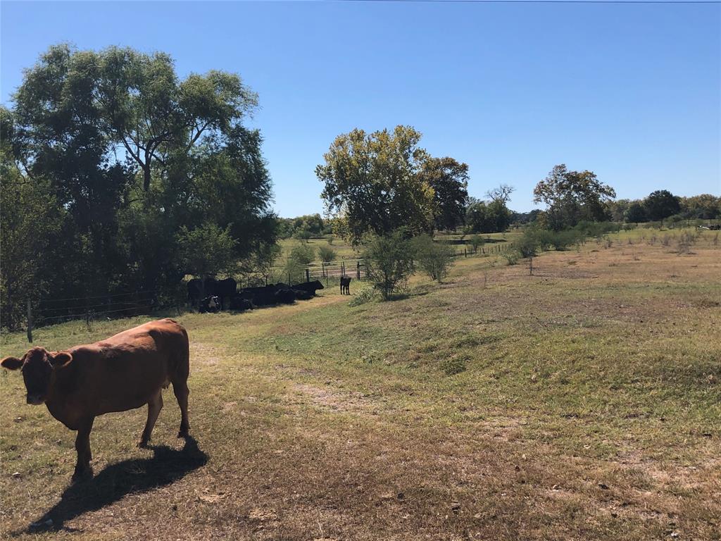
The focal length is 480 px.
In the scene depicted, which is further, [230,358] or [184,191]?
[184,191]

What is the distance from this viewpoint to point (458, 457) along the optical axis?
204 inches

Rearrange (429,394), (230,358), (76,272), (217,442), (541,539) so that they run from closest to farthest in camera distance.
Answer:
(541,539) → (217,442) → (429,394) → (230,358) → (76,272)

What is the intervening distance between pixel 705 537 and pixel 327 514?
2.91m

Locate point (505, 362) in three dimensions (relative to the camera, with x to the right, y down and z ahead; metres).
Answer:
(2.63, 1.67, 8.73)

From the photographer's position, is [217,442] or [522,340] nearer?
[217,442]

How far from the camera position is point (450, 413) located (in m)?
6.81

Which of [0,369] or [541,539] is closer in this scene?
[541,539]

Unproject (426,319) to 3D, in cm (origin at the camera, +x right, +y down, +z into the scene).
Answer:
(180, 134, 1314)

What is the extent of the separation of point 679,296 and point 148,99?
92.1 feet

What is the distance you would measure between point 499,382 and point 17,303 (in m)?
21.4

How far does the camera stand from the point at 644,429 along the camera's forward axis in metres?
5.79

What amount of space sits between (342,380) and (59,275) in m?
21.4

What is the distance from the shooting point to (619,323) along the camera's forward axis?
10.3m

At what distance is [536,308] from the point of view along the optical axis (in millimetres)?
12711

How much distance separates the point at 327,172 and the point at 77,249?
25363 mm

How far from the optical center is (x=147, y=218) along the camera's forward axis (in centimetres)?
2647

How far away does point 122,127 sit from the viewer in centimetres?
2811

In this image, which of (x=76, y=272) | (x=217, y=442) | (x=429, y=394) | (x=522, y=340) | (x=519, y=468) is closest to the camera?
(x=519, y=468)

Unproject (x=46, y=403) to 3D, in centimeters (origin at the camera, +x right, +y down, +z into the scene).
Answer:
(-322, 136, 493)

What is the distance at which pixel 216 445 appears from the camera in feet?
19.1

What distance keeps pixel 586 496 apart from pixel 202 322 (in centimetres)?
1682

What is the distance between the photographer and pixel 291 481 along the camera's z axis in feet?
15.7
